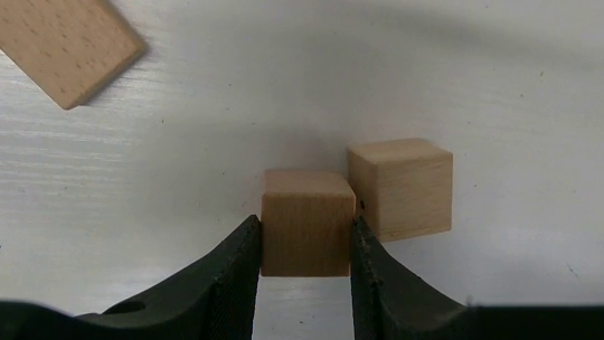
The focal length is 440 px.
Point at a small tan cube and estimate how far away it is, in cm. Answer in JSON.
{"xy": [400, 179], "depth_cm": 15.0}
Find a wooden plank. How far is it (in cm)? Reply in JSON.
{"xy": [29, 0], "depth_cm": 12.2}
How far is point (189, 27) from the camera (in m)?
0.148
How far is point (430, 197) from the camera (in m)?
0.155
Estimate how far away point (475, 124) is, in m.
0.186
